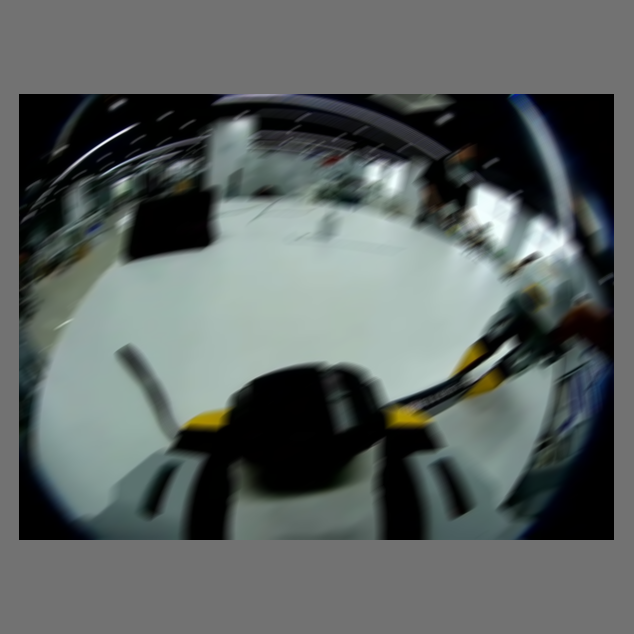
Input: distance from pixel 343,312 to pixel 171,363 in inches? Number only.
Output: 9
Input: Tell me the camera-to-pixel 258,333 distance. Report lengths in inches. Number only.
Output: 8
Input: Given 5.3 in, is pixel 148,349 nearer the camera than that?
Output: no
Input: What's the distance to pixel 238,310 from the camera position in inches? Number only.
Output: 9
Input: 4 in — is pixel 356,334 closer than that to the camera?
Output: no
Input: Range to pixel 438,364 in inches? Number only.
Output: 8
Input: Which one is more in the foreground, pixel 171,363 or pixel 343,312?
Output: pixel 171,363
